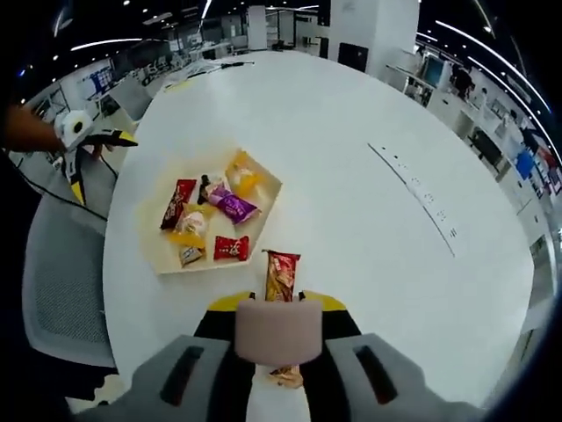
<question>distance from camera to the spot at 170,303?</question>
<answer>Its depth is about 18.9 cm.</answer>
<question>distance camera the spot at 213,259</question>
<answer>Roughly 21.5 cm.</answer>
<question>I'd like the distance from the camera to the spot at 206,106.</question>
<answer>48.4 cm.</answer>
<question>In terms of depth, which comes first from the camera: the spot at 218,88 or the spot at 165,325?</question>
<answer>The closer one is the spot at 165,325.</answer>
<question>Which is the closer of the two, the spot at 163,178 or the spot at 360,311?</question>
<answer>It looks like the spot at 360,311 is nearer.</answer>
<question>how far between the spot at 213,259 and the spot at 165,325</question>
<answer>It's about 11.5 cm.</answer>
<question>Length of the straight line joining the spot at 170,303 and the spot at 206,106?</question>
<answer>Estimated: 54.8 cm.</answer>
